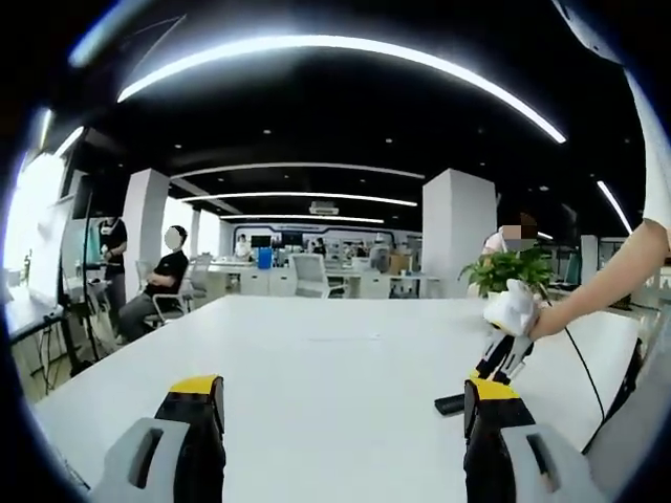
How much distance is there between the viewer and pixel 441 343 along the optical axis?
1.833 ft

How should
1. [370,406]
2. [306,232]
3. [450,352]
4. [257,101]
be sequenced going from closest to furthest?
[370,406]
[450,352]
[257,101]
[306,232]

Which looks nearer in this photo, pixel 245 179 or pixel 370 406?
pixel 370 406

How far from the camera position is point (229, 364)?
38.9 cm

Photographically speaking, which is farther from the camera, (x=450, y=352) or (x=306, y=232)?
(x=306, y=232)

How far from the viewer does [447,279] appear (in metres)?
3.040

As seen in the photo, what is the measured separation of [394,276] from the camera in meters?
2.901

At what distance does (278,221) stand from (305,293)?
3113 mm

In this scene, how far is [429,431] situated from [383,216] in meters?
5.103

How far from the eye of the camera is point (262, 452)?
182 mm

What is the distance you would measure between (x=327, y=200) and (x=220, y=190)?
8.299 feet

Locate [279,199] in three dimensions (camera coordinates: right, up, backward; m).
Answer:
(-1.565, 1.647, -4.793)

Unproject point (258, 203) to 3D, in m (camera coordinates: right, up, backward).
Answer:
(-2.057, 1.553, -4.703)

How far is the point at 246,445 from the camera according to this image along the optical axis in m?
0.186

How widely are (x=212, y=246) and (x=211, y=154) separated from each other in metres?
2.497

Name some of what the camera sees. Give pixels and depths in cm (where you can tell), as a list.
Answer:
- black remote (453, 403): 27.0 cm
- potted green plant (509, 276)
- white table (314, 366): 42.9 cm

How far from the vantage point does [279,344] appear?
0.526 meters

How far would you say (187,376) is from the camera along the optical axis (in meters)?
0.300
